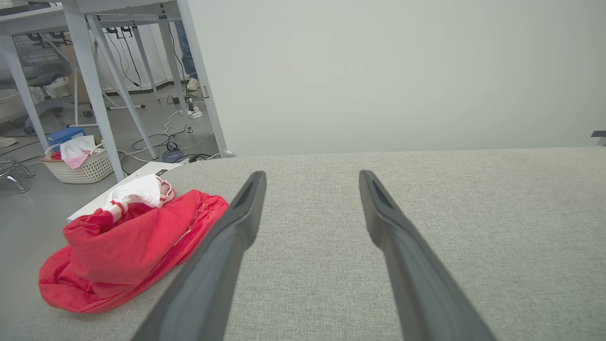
the white basket near column 87, row 174 observed depth:
41.6 inches.
Euclidean the garment near column 123, row 246–the white basket near column 87, row 174:
47.8 inches.
straight-line distance point column 123, row 227 to point column 106, row 247:
1.1 inches.
point column 512, row 74 ↔ point column 92, row 204 distance:
48.9 inches.
